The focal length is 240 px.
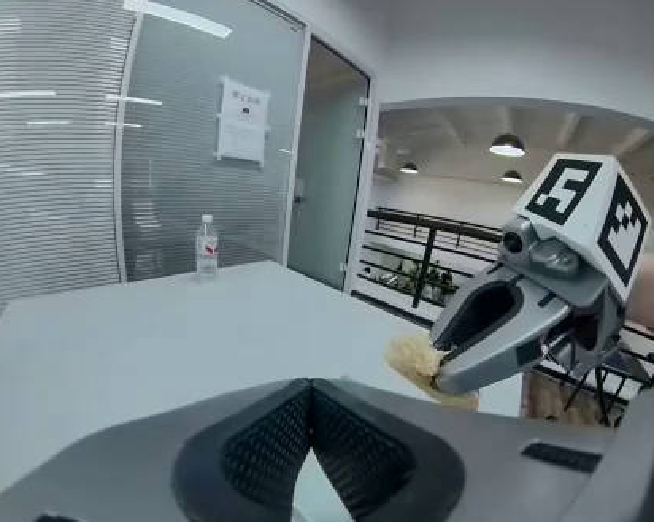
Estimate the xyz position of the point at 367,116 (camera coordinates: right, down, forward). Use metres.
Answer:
(0.386, -1.329, 1.999)

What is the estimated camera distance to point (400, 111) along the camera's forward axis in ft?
7.527

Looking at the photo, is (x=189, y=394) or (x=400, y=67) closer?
(x=189, y=394)

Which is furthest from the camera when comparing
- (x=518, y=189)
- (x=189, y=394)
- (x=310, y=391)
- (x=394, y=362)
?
(x=518, y=189)

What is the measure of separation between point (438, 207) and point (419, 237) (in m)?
0.775

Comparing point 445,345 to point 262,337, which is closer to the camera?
point 445,345

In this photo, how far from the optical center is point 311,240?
2.235 meters

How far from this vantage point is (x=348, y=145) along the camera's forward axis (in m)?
2.072

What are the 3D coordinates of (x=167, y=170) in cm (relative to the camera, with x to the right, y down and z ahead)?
(-76.5, -44.4, 97.0)

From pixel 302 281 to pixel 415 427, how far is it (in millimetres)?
757

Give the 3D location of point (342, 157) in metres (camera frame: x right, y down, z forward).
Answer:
(0.146, -0.948, 2.092)

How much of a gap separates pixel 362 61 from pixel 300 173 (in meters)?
1.175

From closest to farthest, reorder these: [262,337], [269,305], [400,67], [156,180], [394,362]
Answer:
[394,362]
[262,337]
[269,305]
[156,180]
[400,67]

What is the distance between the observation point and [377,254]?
257.0cm

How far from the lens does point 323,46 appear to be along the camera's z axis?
1486 millimetres

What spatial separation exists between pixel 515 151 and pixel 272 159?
258.4 centimetres

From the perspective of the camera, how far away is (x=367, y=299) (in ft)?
7.849

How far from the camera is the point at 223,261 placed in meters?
1.340

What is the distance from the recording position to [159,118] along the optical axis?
2.835 ft

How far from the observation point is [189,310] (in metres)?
0.537

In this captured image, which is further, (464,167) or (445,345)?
(464,167)

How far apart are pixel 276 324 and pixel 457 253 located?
6.765ft

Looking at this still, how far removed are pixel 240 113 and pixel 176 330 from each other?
1.226 m
